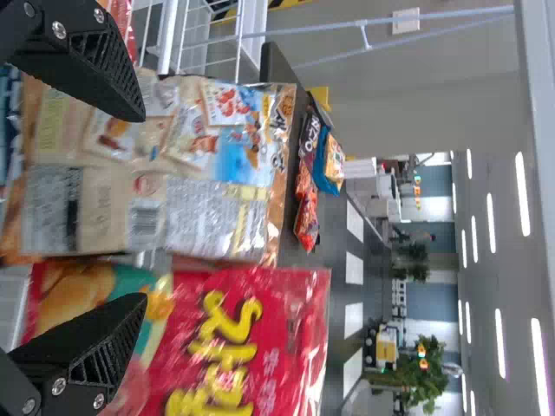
[INFO] true distance the spot at pixel column 457, row 129 to the spot at pixel column 273, row 167: 184 centimeters
[INFO] the spot at pixel column 24, row 133 or the spot at pixel column 457, row 129 farther away: the spot at pixel column 457, row 129
[INFO] the spot at pixel column 273, row 167 depth value: 27 centimeters
[INFO] distance the spot at pixel column 153, row 149 to the spot at pixel column 179, row 118: 3 centimeters
[INFO] depth reading for the spot at pixel column 179, row 118: 24 centimeters
[INFO] depth to the spot at pixel column 153, row 149: 24 centimeters
[INFO] depth at the spot at pixel column 108, row 235: 23 centimeters
